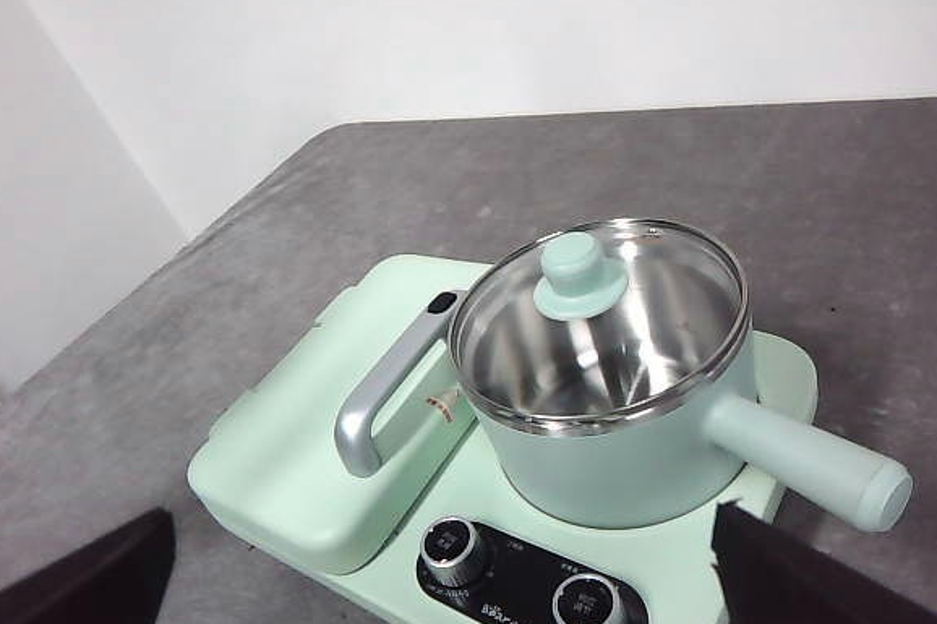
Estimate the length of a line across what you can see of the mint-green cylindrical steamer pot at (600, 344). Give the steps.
True size ≈ 16.8 cm
Opposite edges: (622, 527), (626, 219)
Apparent size = √((626 - 622)² + (527 - 219)²) = 308 px
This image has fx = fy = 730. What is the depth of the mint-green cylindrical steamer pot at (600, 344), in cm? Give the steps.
Distance from the camera = focal length × true size / apparent size = 730 × 16.8 / 308 = 39.8 cm
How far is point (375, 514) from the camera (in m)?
0.428
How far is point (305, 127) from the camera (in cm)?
113.9
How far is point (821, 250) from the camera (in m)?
0.563
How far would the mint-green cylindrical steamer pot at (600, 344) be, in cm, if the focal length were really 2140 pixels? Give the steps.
Distance from the camera = focal length × true size / apparent size = 2140 × 16.8 / 308 = 116.7 cm
